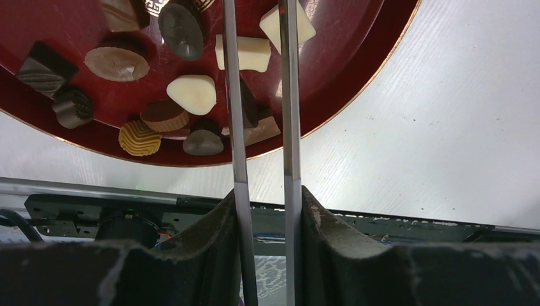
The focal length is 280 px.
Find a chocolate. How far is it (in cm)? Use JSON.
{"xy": [46, 72], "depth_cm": 17.9}
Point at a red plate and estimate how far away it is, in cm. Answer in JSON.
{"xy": [344, 55], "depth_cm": 20.6}
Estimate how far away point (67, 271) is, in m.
0.032
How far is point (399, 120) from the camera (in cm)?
26.3
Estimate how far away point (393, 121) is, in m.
0.263
